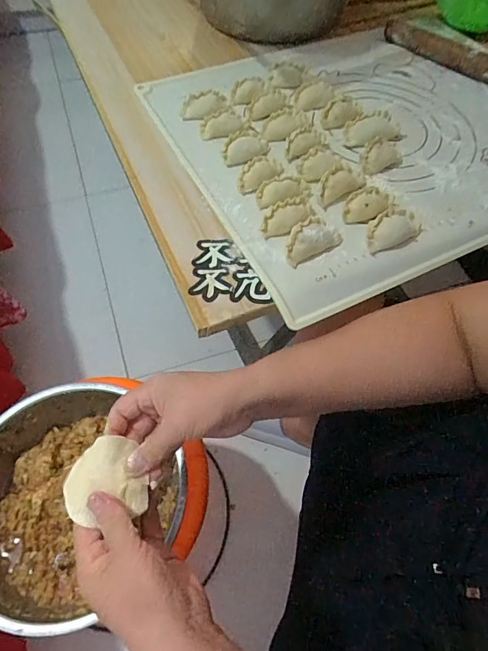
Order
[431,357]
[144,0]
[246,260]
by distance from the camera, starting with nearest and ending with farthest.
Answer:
[431,357] → [246,260] → [144,0]

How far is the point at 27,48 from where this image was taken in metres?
1.47

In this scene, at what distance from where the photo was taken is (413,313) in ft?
1.17

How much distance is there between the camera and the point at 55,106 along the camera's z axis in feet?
4.54

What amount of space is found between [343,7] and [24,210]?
0.93 m

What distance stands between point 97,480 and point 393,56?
0.65 m

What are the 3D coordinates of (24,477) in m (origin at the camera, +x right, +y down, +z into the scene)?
(-0.244, 0.169, 0.463)

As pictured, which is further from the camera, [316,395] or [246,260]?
[246,260]

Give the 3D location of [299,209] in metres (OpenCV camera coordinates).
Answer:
(0.053, -0.113, 0.403)

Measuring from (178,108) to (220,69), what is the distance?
0.10m

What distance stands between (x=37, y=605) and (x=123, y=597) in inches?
8.28

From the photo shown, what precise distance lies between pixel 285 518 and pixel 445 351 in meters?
0.57

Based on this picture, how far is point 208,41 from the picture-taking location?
0.59m

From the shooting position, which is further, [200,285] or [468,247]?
[468,247]

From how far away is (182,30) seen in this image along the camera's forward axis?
0.61 m

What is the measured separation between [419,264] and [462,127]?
0.754 feet

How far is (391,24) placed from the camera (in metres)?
0.62

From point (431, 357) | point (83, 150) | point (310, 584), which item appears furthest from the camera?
point (83, 150)

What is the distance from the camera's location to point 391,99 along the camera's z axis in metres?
0.54

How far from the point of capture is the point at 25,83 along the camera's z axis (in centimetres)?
135.7

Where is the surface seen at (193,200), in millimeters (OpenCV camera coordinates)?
(-52, -129, 427)

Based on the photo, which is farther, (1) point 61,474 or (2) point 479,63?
(2) point 479,63

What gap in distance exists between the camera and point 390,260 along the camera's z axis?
395 millimetres
